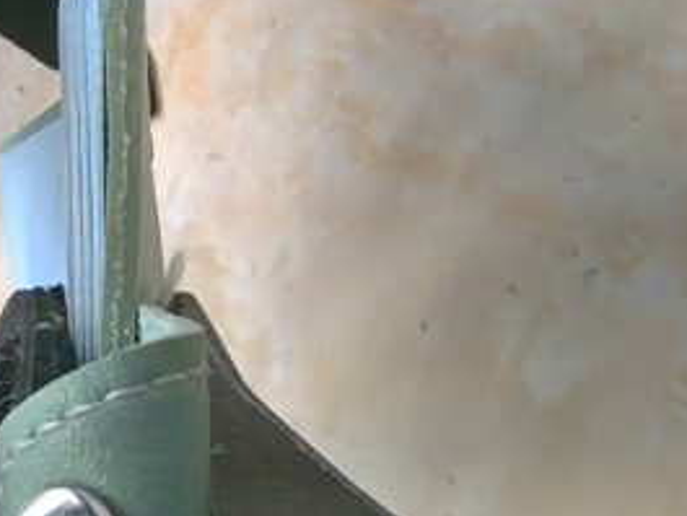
**Find the real distance, not the image one, between the spot at (454,66) and the spot at (27,356).**
7.3 in.

**How far is the spot at (221,426) away from the spot at (182,369)?**
0.7 in.

**Estimate the distance between the camera and the spot at (571,294).**
9.6 in.

**which of the spot at (27,356) and the spot at (454,66) does the camera see from farther away**
The spot at (454,66).

**Could you estimate how far the spot at (84,128) is from the camera?**
4.4 in.

**What depth would a depth sensor at the camera report for the spot at (379,395)?**
10.9 in.

**Estimate the true distance between the spot at (379,395) and the spot at (571,294).**
2.2 in.

